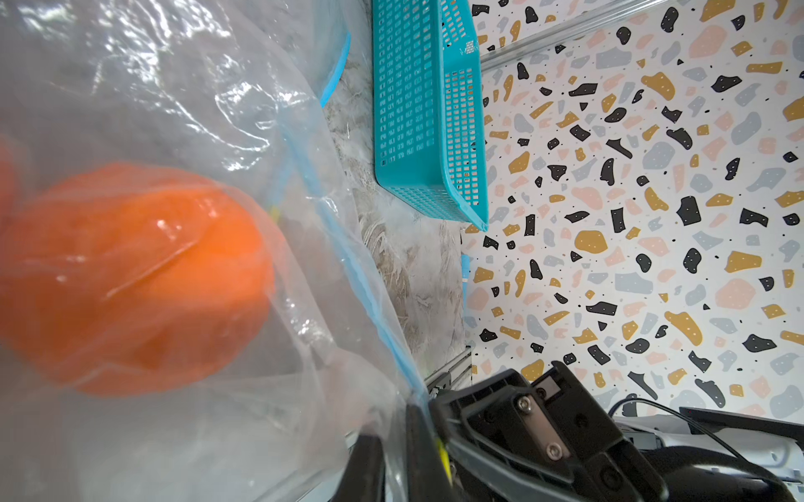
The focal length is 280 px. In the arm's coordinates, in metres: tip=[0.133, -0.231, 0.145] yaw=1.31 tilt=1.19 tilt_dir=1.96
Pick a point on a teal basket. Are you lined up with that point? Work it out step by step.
Teal basket: pixel (428, 96)
Spot straight below the gripper: (180, 374)
Gap right in the picture ≈ 0.179 m
Gap up in the picture ≈ 0.244 m
Picture right, in the arm's axes = (cos(yaw), sin(yaw)) = (cos(1.31), sin(1.31)) = (0.258, 0.966)
Picture up, in the arm's axes = (-sin(yaw), cos(yaw)) = (-0.966, 0.258)
Move = gap right × picture right + gap up × picture up = 0.179 × (0.258, 0.966) + 0.244 × (-0.966, 0.258) = (-0.190, 0.236) m
Goal = tip + move = (0.133, -0.231) + (-0.190, 0.236) = (-0.057, 0.005) m
Length of the move = √((-0.190)² + 0.236²) = 0.303 m
Lined up (within 0.02 m)? 0.303 ≥ 0.02, so no
